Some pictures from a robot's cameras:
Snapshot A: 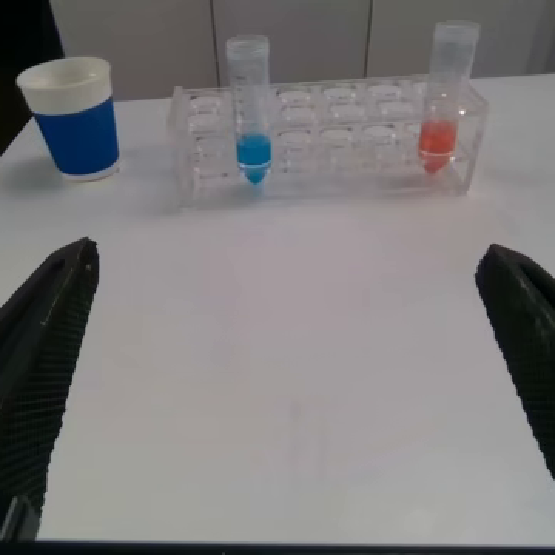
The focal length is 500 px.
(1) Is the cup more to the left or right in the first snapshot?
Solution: left
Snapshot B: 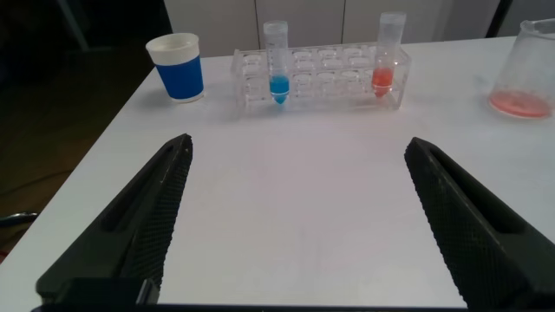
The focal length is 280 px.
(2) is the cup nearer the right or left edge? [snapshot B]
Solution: left
